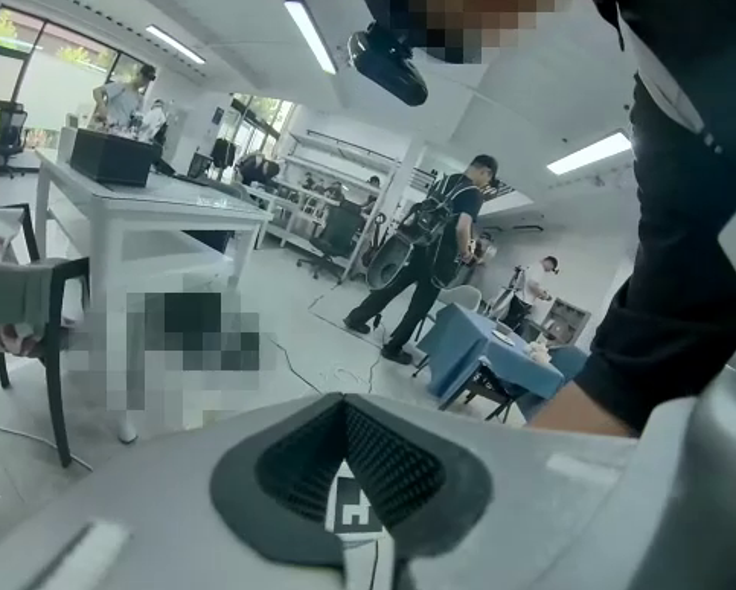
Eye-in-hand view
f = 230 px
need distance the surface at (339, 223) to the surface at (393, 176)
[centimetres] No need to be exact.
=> Close to 127 cm.
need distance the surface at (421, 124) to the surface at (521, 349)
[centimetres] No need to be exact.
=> Close to 361 cm.
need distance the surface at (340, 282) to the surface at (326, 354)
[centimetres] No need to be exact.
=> Close to 174 cm.
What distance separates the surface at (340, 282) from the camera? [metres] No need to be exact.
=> Roughly 3.15 m from the viewpoint.
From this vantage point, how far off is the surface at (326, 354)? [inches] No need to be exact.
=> It's about 60 in away.
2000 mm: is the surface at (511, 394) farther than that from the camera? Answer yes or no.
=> no
